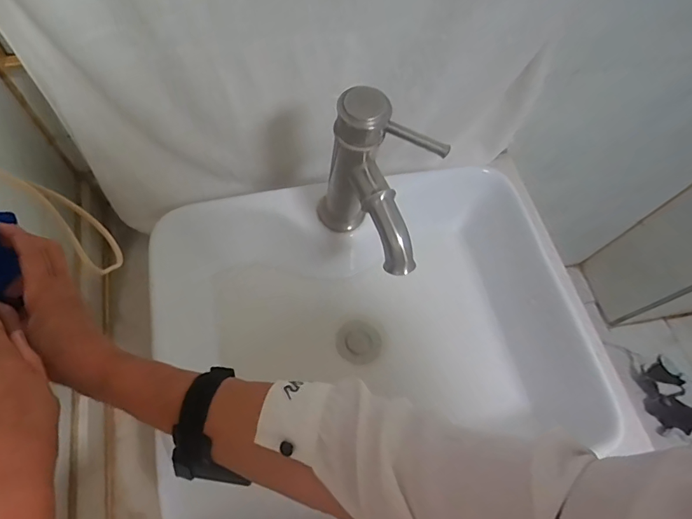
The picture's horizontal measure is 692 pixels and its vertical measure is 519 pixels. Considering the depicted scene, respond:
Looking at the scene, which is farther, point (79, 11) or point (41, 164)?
point (41, 164)

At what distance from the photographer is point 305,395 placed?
12.67 inches

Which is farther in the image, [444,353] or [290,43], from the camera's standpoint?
[444,353]

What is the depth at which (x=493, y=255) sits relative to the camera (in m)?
0.584

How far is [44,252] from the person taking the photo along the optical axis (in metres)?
0.348

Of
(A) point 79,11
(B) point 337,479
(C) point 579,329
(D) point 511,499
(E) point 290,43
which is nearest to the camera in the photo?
(D) point 511,499

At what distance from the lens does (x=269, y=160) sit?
0.609m

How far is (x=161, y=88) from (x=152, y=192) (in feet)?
0.557

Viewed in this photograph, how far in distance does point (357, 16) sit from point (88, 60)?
273 millimetres

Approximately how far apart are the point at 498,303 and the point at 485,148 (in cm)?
26.3

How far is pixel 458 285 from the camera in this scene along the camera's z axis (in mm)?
609

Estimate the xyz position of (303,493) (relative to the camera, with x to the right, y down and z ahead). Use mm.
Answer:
(-32, 172, 312)

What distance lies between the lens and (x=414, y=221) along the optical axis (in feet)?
2.070

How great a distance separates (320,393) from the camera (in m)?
0.326

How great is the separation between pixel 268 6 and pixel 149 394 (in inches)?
14.32

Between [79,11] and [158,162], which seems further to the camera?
[158,162]

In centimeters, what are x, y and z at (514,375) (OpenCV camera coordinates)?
(21.3, 14.8, 56.3)

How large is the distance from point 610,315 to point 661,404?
29.1cm

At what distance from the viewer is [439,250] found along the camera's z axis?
2.032 ft

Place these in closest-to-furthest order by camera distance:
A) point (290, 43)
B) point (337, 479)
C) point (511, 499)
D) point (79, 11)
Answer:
point (511, 499) → point (337, 479) → point (79, 11) → point (290, 43)

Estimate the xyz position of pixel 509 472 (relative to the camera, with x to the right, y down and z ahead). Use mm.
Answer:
(88, 116, 241)

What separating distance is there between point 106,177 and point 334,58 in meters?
0.311

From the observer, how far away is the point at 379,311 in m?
0.603
